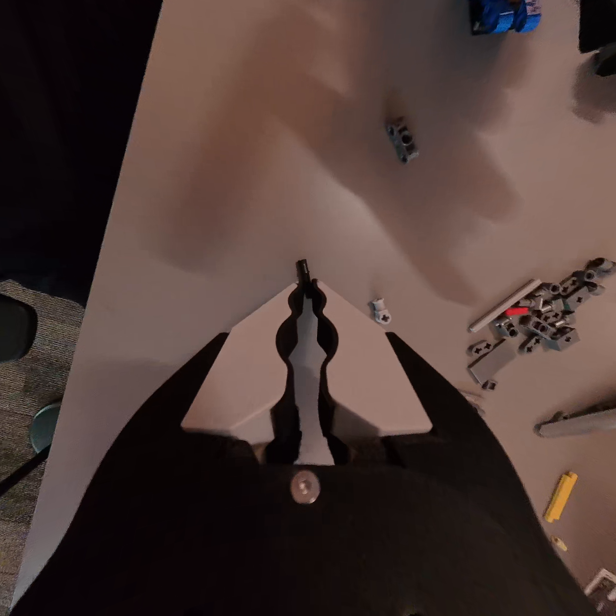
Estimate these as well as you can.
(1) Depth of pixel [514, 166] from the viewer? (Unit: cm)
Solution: 16.1 cm
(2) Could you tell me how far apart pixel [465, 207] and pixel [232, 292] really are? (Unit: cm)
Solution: 15.3 cm
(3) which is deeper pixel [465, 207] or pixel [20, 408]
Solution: Pixel [20, 408]
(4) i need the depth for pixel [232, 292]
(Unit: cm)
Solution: 15.3 cm
